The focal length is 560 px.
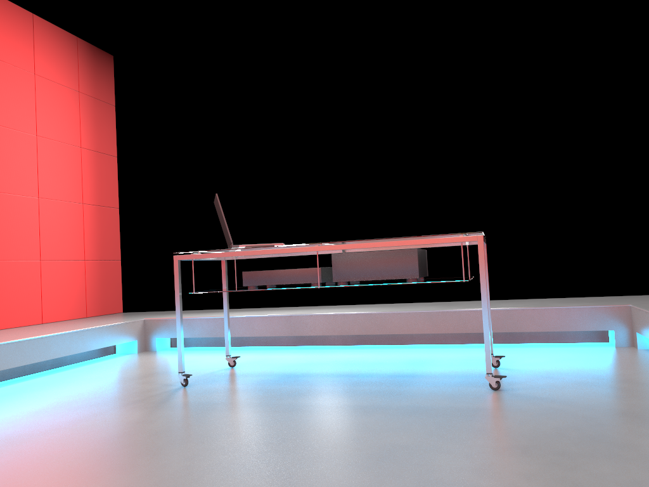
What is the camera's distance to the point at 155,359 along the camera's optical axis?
389 cm

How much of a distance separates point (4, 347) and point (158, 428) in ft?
5.10

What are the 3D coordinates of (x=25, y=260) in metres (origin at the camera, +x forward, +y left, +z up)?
(4.31, 2.29, -0.13)

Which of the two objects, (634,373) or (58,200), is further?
(58,200)

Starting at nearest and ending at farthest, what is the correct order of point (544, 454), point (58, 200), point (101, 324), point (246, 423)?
point (544, 454) < point (246, 423) < point (101, 324) < point (58, 200)

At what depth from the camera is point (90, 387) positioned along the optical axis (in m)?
2.99

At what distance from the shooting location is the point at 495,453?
1.64m

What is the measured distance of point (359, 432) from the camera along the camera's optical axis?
1926mm

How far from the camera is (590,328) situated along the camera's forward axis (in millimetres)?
3437

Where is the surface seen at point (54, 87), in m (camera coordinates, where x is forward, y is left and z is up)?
(4.71, 2.27, 1.30)

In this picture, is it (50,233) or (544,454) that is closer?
(544,454)

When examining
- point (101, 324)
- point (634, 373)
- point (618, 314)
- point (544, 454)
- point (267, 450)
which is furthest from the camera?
point (101, 324)

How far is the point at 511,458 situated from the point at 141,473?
1.06 meters

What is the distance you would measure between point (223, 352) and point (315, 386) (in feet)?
4.93

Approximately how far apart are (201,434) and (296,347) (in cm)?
215

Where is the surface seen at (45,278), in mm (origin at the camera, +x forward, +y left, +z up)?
(4494, 2227, -281)

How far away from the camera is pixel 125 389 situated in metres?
2.91

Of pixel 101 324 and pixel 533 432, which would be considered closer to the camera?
pixel 533 432

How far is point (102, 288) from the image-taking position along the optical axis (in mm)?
5128

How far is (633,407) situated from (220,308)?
3655mm

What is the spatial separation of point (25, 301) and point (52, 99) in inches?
66.5

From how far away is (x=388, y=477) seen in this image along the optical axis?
150 centimetres

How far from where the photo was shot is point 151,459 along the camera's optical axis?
1.75 metres
